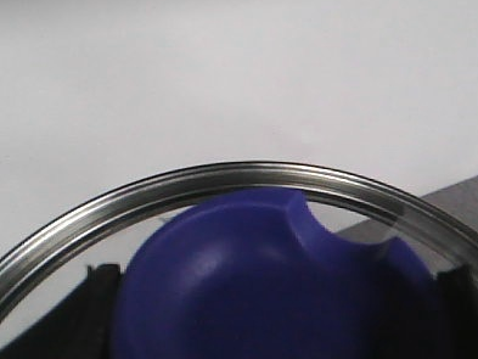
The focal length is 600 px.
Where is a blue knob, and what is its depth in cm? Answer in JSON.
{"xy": [273, 335], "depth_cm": 10.8}
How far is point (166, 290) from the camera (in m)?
0.110
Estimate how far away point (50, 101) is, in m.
0.353
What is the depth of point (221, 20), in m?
0.389
